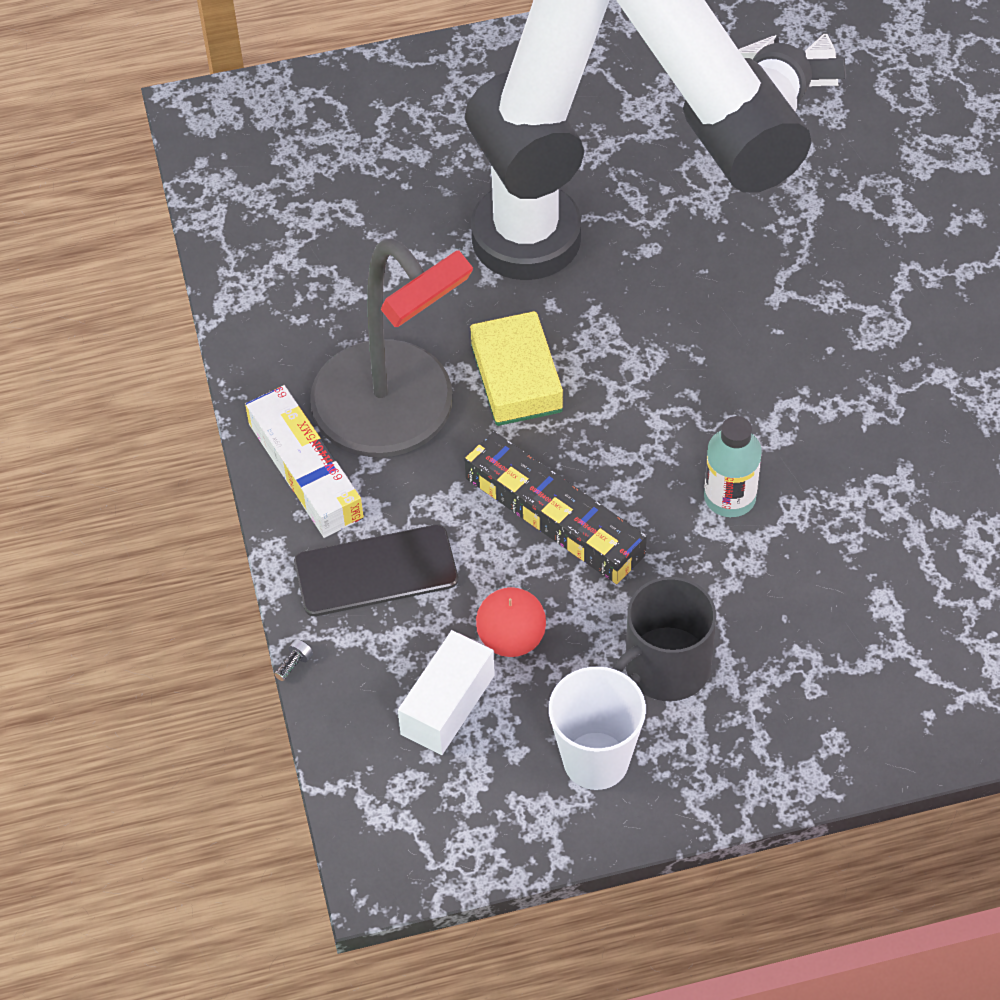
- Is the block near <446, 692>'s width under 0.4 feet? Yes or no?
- Yes.
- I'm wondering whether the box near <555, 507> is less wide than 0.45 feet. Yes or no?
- Yes.
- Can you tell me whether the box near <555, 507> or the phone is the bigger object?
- The box.
